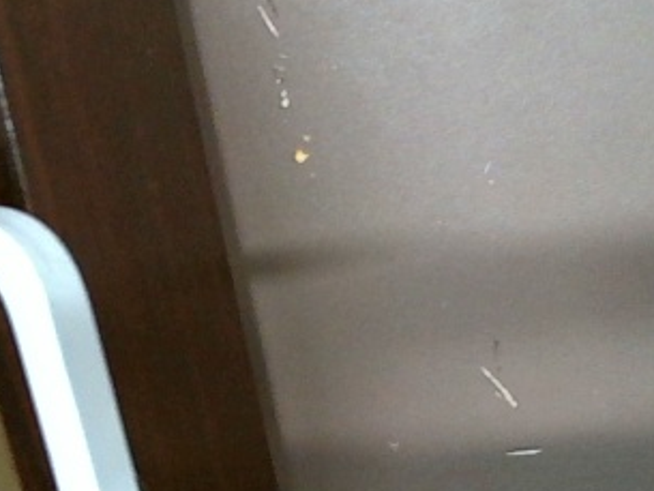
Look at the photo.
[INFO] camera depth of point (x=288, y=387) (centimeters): 29
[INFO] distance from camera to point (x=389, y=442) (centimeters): 29
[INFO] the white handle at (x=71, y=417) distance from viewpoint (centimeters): 14
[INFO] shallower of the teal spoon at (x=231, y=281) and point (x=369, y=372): Not in frame
